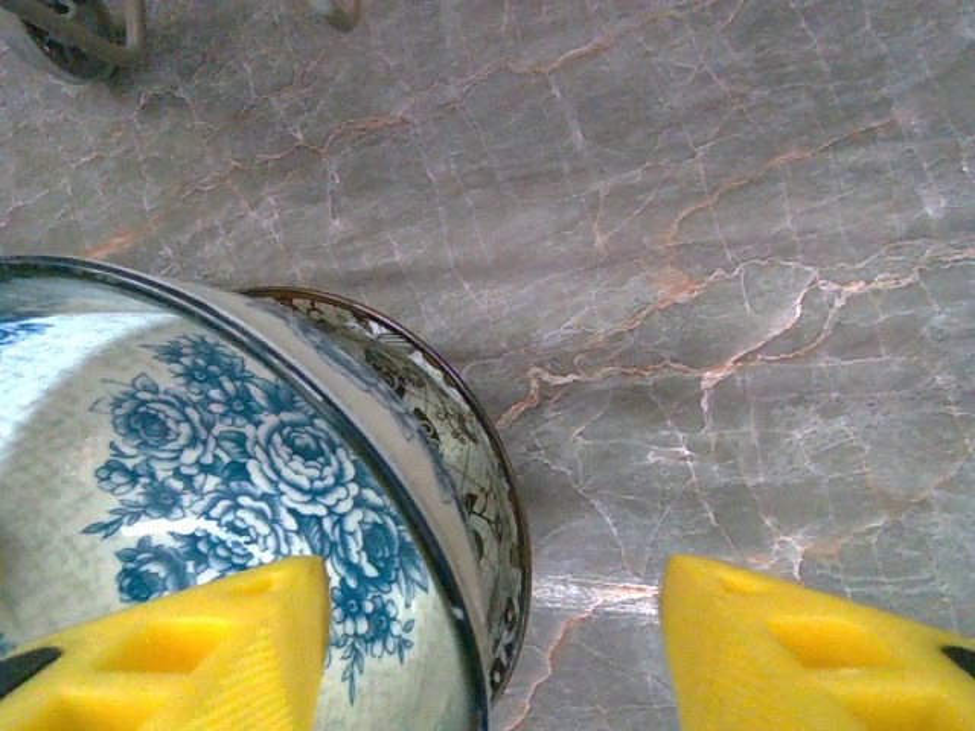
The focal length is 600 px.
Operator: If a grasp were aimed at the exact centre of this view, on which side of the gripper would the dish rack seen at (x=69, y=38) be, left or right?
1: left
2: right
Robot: 1
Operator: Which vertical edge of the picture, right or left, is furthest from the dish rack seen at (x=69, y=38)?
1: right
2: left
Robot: 1
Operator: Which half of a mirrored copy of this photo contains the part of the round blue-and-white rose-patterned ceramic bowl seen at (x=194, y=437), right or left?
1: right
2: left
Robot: 1
